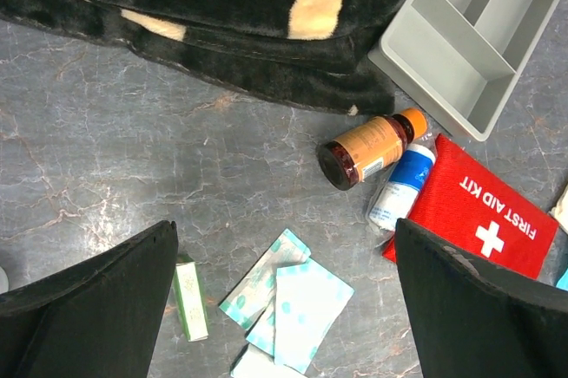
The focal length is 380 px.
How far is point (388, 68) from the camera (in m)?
0.348
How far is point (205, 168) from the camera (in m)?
0.312
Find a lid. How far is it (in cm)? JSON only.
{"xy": [414, 115], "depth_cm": 33.7}
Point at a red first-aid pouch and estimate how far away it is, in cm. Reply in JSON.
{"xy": [471, 209], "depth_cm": 37.0}
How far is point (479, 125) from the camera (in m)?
0.369
